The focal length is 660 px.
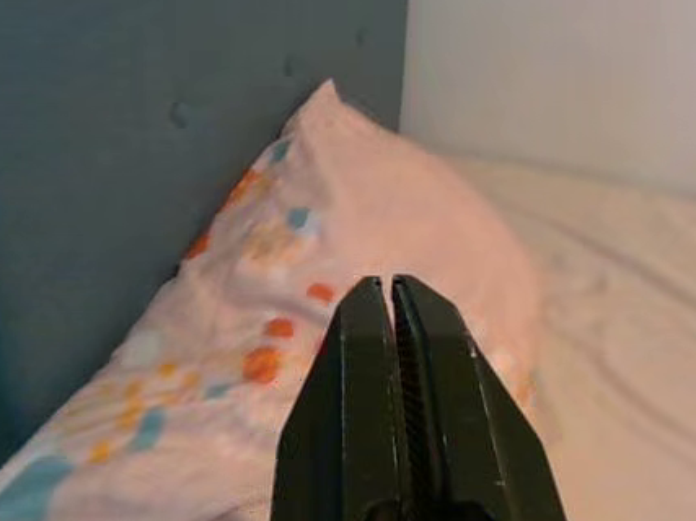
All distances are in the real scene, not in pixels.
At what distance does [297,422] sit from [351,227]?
52.2 cm

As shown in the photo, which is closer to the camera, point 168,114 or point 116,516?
point 116,516

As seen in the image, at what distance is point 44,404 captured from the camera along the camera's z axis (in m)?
0.50

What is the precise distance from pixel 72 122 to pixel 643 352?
0.64 meters

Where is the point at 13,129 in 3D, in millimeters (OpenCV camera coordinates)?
(-210, -83, 406)

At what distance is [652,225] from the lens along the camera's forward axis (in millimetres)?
984

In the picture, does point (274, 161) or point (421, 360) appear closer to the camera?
point (421, 360)

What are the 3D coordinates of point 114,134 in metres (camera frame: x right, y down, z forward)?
(-0.177, -0.097, 0.494)

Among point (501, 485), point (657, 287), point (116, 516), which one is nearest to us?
point (501, 485)

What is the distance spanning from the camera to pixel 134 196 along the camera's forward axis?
20.99 inches

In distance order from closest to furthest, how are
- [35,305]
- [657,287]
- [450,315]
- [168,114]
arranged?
[450,315]
[35,305]
[168,114]
[657,287]

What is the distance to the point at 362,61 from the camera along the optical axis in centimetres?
93.8

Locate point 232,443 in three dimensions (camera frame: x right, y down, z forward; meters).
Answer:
(-0.072, 0.114, 0.421)

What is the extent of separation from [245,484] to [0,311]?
0.665 feet

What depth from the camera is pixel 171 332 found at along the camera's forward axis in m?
0.51

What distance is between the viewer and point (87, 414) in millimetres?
451

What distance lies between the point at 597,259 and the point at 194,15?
2.061ft

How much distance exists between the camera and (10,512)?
391 mm

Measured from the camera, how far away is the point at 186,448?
416mm

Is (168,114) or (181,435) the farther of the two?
(168,114)

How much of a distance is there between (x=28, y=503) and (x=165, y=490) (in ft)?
0.27

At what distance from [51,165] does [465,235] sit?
394mm

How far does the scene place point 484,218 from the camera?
710mm
